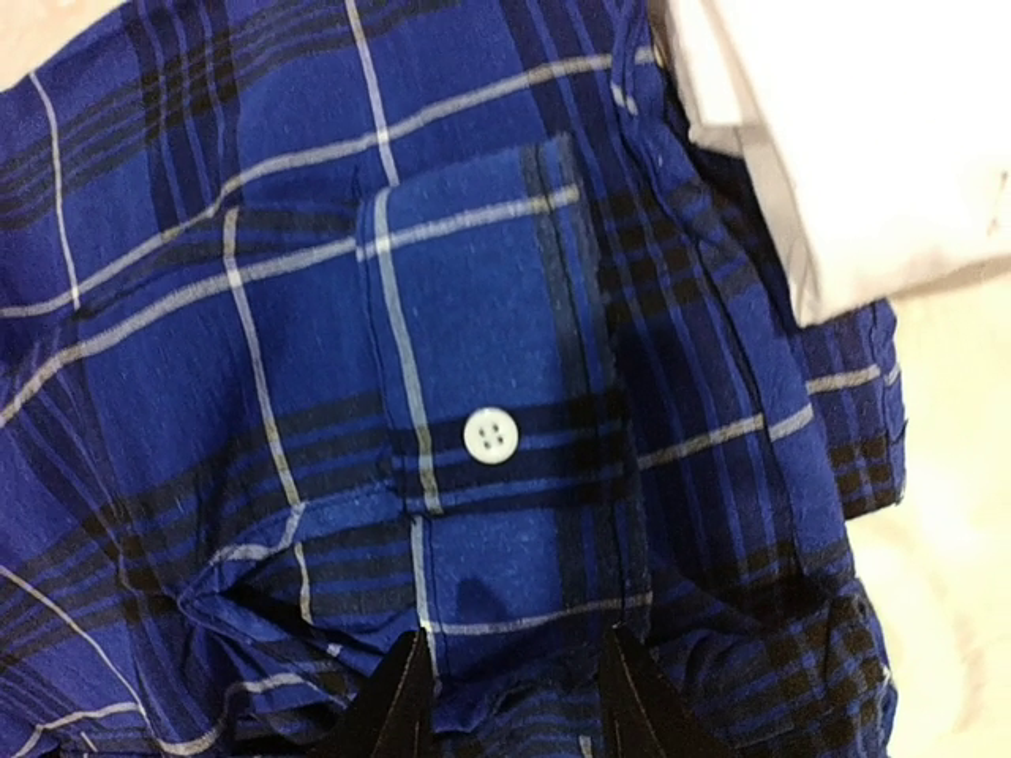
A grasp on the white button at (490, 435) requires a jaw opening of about 0.013 m.
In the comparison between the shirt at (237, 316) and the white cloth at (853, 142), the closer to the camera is the white cloth.
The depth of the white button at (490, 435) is 0.123 m.
